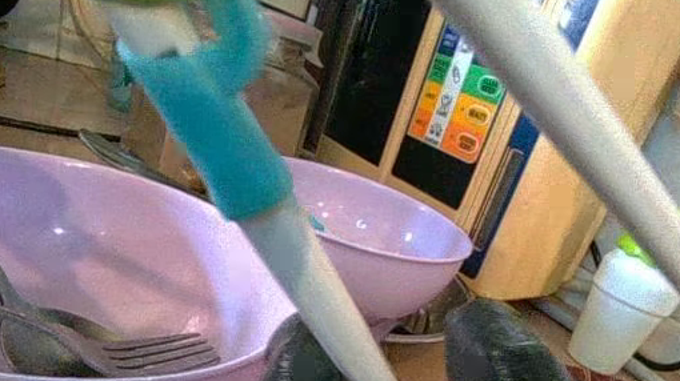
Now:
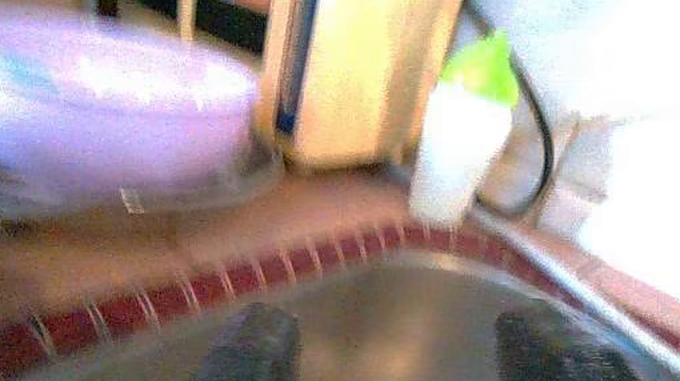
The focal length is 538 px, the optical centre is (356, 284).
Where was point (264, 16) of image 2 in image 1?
[468, 173]
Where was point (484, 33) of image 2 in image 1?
hidden
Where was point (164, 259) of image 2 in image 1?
out of view
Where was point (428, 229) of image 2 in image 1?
[588, 370]
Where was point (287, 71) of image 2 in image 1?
[483, 222]
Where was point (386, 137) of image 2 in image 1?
[550, 282]
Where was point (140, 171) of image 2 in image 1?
[379, 305]
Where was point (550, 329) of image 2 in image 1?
on the gripper
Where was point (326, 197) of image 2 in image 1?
hidden
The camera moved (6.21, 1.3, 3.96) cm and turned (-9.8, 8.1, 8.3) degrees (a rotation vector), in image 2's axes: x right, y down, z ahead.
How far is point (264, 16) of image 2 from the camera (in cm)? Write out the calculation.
Same point in image 1: (468, 173)
Lens distortion: small
Corrected for the turn = (468, 173) rotated by (9.8, -8.1, -8.3) degrees = (370, 65)
Disparity in x = 370 − 264 = 106 px
Pixels from centre = 370 − 356 = 14 px
Depth = (focal length × move right − pixels from centre × move ahead) ÷ disparity = (538 × 6.21 − 14 × 3.96) ÷ 106 = (3340.98 − 55.44) ÷ 106 = 3285.54 ÷ 106 = 31.0 cm
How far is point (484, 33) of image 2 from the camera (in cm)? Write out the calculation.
Same point in image 1: hidden, so can't triangulate
Depth ≈ 38.8 cm
